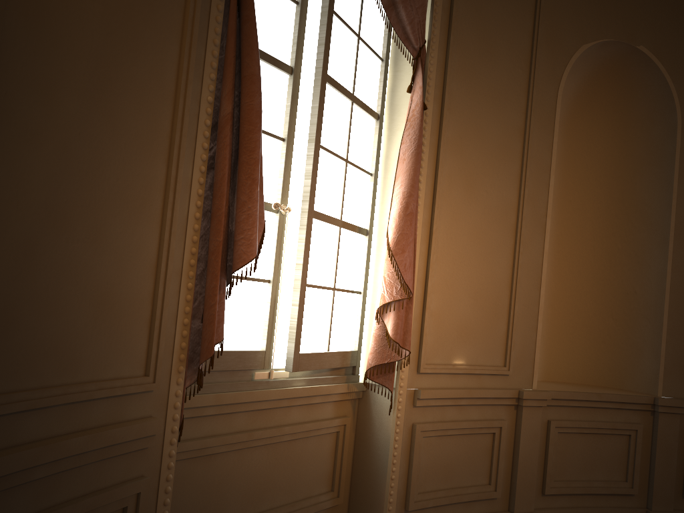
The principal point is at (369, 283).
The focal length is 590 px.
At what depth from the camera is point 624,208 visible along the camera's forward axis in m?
4.16

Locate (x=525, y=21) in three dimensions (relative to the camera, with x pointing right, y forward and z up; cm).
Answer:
(92, 350, 155)

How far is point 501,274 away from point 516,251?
0.17 metres

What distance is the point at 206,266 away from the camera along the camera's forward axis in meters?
2.09

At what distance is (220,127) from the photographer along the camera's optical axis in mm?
1975

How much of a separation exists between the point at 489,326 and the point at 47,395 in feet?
8.04

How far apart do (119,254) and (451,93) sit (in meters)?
2.13

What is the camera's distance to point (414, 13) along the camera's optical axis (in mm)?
2973

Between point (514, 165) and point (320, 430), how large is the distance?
1.88m

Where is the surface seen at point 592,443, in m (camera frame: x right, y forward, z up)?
(1.40, 3.72, -1.01)

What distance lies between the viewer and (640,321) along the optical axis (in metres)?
4.01

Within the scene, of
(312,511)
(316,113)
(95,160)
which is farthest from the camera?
(312,511)

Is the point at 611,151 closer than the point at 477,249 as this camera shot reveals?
No

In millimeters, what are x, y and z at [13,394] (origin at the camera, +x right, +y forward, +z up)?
(-806, 1342, -250)

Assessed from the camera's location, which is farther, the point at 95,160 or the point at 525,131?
the point at 525,131

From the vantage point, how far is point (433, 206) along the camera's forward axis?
3115mm

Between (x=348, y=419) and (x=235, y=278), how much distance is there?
1054mm

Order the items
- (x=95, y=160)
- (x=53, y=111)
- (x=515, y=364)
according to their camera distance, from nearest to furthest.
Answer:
(x=53, y=111)
(x=95, y=160)
(x=515, y=364)

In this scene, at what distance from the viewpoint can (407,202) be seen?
2881 mm

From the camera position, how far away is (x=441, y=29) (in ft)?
10.2

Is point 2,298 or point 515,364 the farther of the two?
point 515,364

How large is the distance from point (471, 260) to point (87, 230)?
2.20 m

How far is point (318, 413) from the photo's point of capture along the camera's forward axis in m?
2.92
